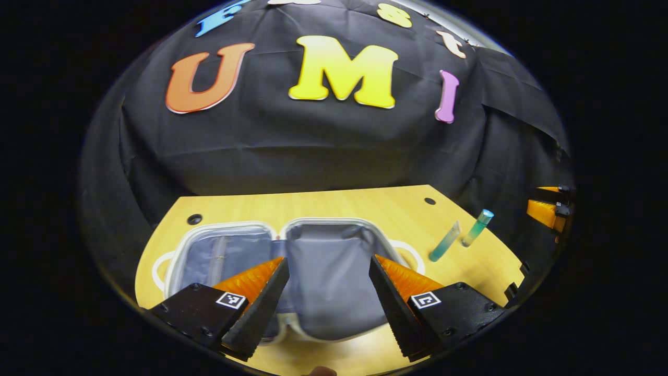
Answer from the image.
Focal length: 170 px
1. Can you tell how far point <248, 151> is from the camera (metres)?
It's roughly 0.454 m from the lens.
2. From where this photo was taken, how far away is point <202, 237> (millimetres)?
It's 263 mm away.
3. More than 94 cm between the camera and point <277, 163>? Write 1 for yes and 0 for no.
0
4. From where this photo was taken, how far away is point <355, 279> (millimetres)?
It's roughly 280 mm from the lens.
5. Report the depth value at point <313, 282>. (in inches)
Looks like 10.4 in.
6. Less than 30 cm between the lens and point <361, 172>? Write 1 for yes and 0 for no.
0
